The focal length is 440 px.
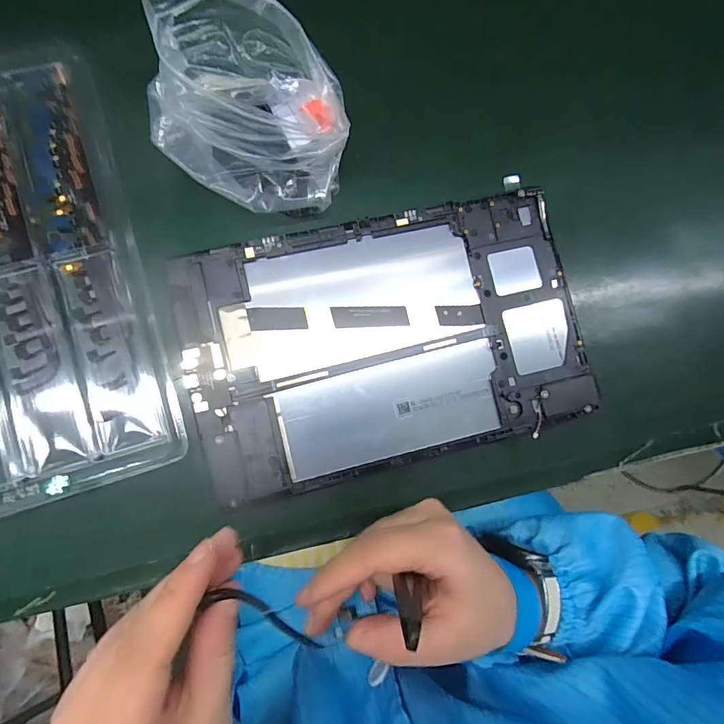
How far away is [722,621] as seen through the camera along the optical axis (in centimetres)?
22.8

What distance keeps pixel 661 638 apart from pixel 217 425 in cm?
28.1

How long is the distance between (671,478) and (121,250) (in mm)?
1220

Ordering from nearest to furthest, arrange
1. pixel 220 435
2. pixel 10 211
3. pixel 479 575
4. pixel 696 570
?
pixel 479 575
pixel 220 435
pixel 10 211
pixel 696 570

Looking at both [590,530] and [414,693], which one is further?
[590,530]

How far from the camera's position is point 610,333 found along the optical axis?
0.311 m

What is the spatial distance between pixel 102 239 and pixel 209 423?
0.138m

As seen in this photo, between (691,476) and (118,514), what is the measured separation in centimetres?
117.6

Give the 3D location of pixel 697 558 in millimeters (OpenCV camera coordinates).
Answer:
(233, 137, 302)

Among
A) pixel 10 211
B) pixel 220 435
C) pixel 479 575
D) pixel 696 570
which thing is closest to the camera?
pixel 479 575

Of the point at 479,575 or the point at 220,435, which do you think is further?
the point at 220,435

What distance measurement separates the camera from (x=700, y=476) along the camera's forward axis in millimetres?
974

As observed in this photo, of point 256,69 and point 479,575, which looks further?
point 256,69

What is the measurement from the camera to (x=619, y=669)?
21.3 centimetres

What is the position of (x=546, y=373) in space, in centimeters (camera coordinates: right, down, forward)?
(11.6, 0.8, 27.5)

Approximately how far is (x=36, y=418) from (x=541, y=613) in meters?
0.313

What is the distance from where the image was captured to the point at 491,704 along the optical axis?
0.256m

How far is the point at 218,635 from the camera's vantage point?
169 mm

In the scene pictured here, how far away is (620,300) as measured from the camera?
31.0 cm

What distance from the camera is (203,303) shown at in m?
0.253

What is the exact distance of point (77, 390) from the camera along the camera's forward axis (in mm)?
264

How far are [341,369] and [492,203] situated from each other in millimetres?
145

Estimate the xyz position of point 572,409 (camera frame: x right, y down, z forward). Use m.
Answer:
(0.133, 0.030, 0.276)
